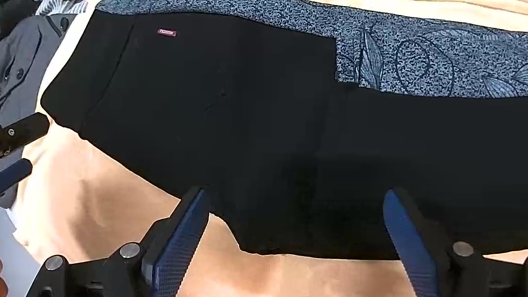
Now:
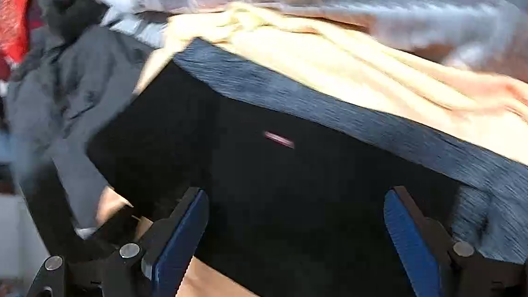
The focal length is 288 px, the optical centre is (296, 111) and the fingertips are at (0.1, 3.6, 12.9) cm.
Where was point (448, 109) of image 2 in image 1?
out of view
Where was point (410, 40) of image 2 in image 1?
out of view
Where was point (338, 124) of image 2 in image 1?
[214, 7]
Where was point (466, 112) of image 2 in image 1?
out of view
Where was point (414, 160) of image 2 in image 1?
[285, 26]
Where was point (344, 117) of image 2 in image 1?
[220, 1]
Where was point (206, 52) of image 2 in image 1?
out of view
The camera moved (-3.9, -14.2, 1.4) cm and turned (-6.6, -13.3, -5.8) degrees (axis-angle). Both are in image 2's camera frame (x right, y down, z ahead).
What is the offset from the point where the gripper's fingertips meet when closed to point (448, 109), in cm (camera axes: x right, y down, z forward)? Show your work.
Match in image 1: out of view, so can't triangulate
Depth by eye ≈ 22.6 cm
Right of the camera ≈ 13.3 cm
Down from the camera ≈ -0.1 cm
From the fingertips = (right, down, depth) - fingertips = (13.3, -0.1, 22.6) - (0.1, 3.6, 12.9) = (13.2, -3.7, 9.7) cm
Between the fingers? no
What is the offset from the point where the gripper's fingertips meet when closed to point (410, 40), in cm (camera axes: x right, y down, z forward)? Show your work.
Match in image 1: out of view, so can't triangulate
Depth by eye ≈ 22.6 cm
Right of the camera ≈ 9.7 cm
Down from the camera ≈ -6.0 cm
From the fingertips = (right, down, depth) - fingertips = (9.7, -6.0, 22.6) - (0.1, 3.6, 12.9) = (9.6, -9.6, 9.7) cm
Between the fingers? no
